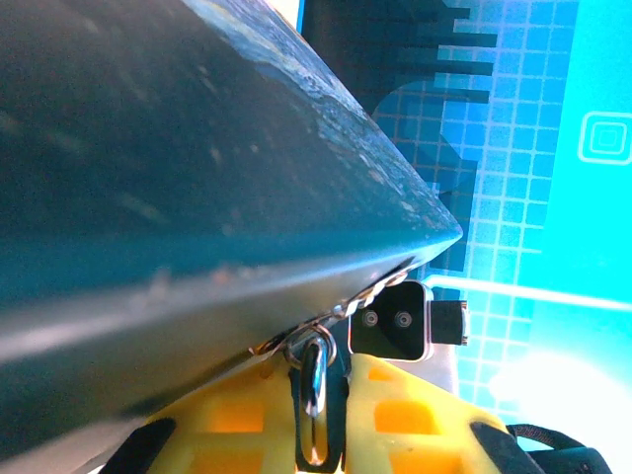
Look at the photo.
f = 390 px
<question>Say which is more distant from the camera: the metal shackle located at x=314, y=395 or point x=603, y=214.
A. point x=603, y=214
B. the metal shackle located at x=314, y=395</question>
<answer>A</answer>
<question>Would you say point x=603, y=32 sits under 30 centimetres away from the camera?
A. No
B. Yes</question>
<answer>A</answer>
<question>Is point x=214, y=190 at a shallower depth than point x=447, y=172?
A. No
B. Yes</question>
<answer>B</answer>
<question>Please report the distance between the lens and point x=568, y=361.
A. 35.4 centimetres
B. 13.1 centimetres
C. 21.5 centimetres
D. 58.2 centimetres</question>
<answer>D</answer>
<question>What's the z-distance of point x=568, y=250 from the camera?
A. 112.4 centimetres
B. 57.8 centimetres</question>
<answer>B</answer>
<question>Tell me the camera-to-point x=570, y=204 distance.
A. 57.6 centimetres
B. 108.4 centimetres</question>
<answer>A</answer>
